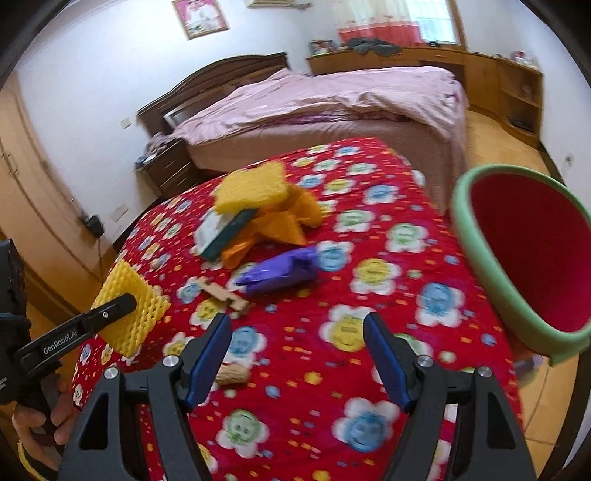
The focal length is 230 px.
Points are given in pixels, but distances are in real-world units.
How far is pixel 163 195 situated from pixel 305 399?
1.98 meters

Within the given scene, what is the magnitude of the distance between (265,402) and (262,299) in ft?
0.30

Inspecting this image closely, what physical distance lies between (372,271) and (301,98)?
1068mm

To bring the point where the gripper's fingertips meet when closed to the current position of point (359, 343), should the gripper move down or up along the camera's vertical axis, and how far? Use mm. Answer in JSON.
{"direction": "down", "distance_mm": 24}

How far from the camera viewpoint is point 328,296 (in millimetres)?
182

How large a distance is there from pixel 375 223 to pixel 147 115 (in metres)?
2.26

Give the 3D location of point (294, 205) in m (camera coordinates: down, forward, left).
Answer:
(-0.054, 0.230, 0.002)

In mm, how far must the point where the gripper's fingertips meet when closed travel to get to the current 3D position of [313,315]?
48

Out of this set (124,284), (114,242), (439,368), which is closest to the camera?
(439,368)

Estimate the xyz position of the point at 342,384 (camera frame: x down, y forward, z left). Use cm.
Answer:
(8.5, 13.2, -3.1)

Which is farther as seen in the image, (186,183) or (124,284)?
(186,183)

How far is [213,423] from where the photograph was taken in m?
0.13

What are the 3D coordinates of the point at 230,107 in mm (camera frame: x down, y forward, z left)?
(-1298, 1598, 571)

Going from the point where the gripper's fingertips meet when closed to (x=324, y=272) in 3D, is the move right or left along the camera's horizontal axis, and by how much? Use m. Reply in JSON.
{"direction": "right", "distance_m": 0.024}

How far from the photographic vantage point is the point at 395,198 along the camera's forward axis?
22.9 cm

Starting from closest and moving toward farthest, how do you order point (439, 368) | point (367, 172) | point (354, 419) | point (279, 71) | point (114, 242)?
point (439, 368)
point (354, 419)
point (367, 172)
point (114, 242)
point (279, 71)

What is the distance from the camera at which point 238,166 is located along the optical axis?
1368 mm

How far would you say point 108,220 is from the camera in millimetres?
1526

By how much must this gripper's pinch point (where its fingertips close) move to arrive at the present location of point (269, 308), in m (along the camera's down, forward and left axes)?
(0.007, 0.063, 0.025)

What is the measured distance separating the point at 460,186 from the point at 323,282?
178mm

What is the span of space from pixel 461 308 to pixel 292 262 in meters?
0.14

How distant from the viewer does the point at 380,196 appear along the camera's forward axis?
0.787 ft

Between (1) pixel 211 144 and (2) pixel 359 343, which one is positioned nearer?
(2) pixel 359 343

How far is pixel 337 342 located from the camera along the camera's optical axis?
0.15 meters

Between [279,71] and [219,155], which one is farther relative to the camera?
[279,71]

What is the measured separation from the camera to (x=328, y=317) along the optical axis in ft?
0.56

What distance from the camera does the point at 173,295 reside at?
24.1 centimetres
